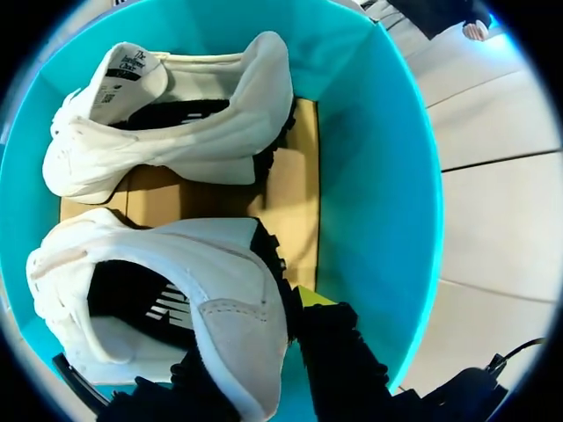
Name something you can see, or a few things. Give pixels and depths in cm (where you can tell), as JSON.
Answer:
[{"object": "shoe", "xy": [176, 281]}, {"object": "shoebox", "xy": [379, 176], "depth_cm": 10.9}]

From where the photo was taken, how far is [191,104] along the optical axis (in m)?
0.13

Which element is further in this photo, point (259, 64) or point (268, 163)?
point (268, 163)

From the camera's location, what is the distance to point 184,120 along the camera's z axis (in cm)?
12.8

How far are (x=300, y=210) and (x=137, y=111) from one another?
190mm

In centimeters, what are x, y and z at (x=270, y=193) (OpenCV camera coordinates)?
(-1.0, -2.1, 18.5)

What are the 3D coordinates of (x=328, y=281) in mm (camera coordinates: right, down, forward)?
(47, 65, 170)

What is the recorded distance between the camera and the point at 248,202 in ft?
0.59

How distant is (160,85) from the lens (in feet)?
0.30

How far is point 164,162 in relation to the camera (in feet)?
0.35

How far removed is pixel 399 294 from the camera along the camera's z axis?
84 millimetres

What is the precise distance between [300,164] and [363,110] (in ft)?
0.30

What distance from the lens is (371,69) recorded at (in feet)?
0.32

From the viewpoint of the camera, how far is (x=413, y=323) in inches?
2.73

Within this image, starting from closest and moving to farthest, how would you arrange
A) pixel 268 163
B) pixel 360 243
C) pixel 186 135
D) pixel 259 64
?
pixel 259 64
pixel 186 135
pixel 360 243
pixel 268 163

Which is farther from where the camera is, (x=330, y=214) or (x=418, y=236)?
(x=330, y=214)

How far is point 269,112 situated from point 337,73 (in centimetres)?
11.8

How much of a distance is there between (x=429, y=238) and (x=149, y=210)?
0.22 meters
